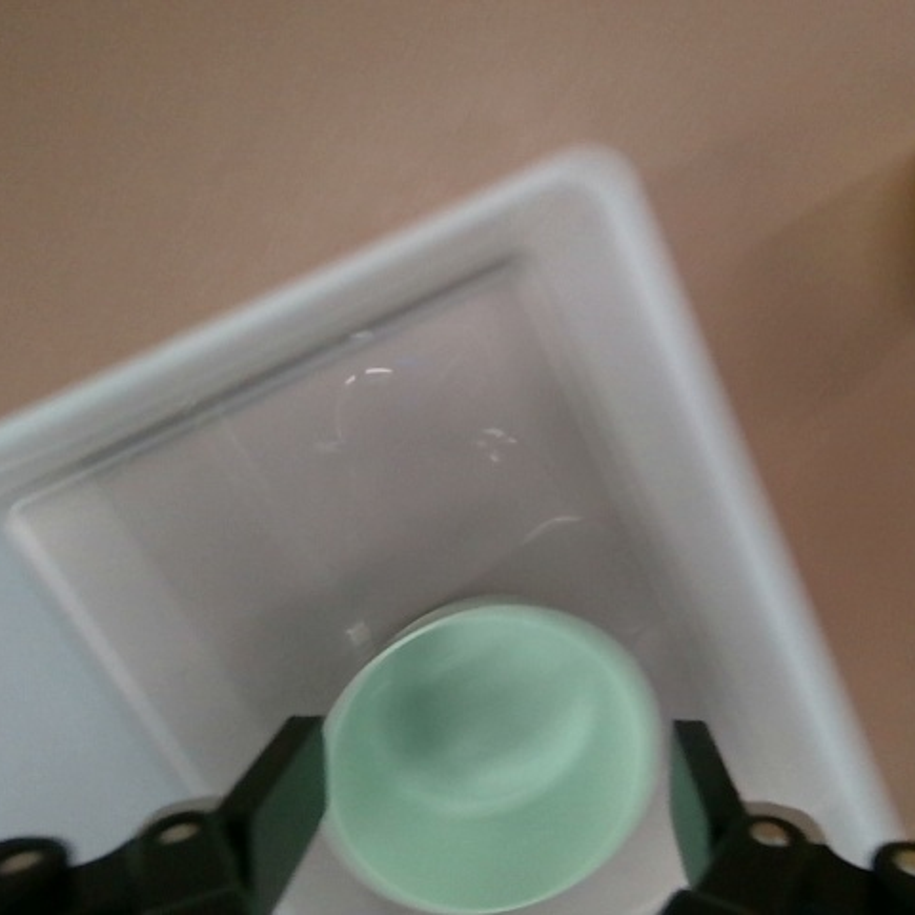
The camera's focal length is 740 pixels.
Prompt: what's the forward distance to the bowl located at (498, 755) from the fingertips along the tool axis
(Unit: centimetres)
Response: 15.2 centimetres

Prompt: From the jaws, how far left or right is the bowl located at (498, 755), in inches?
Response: left by 0.4 inches

